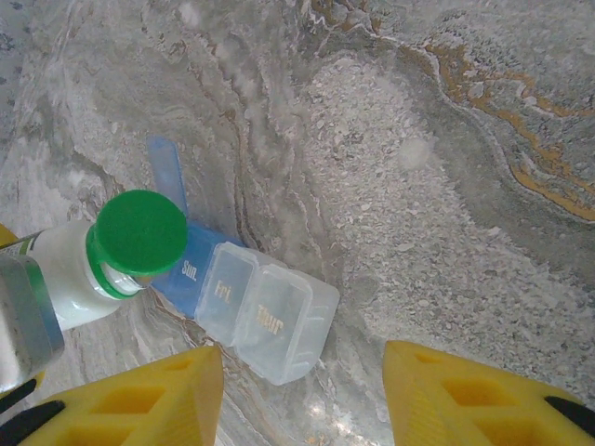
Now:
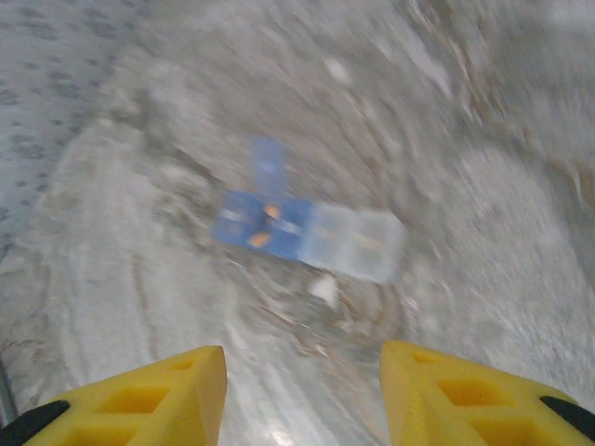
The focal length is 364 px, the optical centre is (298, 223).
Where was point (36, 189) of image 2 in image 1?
out of view
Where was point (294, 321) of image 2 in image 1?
[185, 317]
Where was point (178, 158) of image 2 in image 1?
[77, 161]
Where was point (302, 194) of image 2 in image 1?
[175, 169]
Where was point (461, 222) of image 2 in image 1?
[321, 158]
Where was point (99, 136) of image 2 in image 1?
[19, 157]
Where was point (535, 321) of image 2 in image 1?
[410, 267]
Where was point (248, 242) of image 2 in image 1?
moved
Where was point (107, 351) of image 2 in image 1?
[51, 381]
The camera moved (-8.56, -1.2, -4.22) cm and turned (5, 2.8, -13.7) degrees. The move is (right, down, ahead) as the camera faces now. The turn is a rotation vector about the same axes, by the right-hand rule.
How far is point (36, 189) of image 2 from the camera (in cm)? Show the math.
Match in image 1: out of view, so can't triangulate
Depth by eye ~ 60.8 cm
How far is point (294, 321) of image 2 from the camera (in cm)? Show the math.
Match in image 1: (185, 317)
Lens distortion: small
Corrected for the turn = (185, 317) rotated by (-5, -2.8, 13.7) degrees = (138, 320)
Shift in x = 138 - 294 = -156 px
Pixels from centre = 138 - 298 = -160 px
Depth = (focal length * move right - pixels from centre * move ahead) / shift = (364 * (-8.56) - (-160) * (-4.22)) / (-156) = (-3115.84 - 675.2) / (-156) = -3791.04 / (-156) = 24.3 cm
